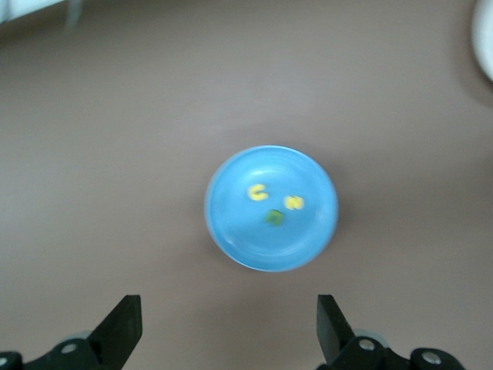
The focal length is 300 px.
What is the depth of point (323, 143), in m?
0.460
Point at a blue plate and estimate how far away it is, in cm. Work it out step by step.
Position in the image: (271, 198)
Edge pixels: (205, 208), (337, 208)
Size in pixels = 337 − 205 = 132 px
Real size ≈ 20.1 cm
Distance from the camera = focal length × real size ÷ size in pixels = 300 × 20.1 ÷ 132 = 45.7 cm
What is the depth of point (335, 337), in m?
0.117
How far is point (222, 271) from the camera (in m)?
0.502
